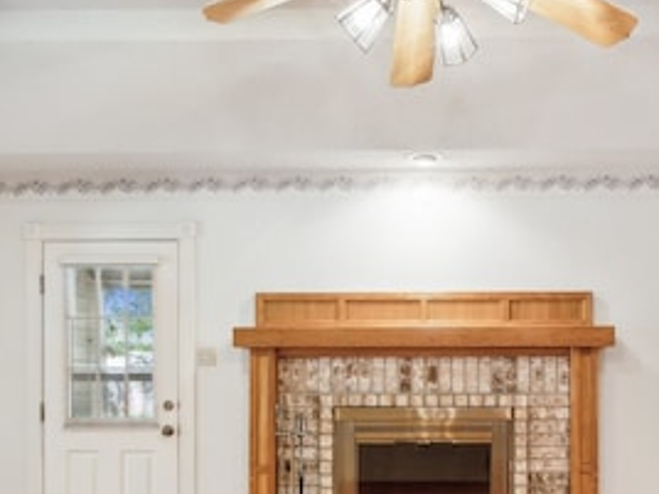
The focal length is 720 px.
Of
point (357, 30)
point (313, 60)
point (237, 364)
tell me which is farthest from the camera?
point (237, 364)

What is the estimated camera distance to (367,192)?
426cm

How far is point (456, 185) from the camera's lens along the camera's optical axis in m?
4.19

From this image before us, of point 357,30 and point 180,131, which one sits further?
point 180,131

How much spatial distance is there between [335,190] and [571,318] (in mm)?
1549

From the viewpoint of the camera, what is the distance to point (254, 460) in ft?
13.0

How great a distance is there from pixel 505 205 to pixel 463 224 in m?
0.27

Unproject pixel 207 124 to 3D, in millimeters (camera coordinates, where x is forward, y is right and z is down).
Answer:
(3884, -581, -592)

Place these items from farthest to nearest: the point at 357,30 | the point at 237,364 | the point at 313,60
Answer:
the point at 237,364 > the point at 313,60 > the point at 357,30

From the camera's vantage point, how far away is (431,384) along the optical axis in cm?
397

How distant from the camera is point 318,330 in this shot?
12.9 feet

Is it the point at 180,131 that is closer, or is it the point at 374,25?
the point at 374,25

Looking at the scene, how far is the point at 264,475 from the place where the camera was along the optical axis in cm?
395

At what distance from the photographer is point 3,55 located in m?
3.74

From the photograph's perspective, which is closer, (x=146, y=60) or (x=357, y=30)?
(x=357, y=30)

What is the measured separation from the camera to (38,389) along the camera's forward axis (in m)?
4.37

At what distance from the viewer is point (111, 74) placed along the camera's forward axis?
3.76 meters

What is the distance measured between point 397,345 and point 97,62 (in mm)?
1990

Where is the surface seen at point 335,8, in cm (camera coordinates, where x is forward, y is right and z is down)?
(346, 6, -105)

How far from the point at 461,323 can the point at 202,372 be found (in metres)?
1.52

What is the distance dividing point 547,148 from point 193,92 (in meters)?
1.77

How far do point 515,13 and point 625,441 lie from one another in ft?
8.90

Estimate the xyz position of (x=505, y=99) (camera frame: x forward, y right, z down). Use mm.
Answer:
(3574, 877, -709)
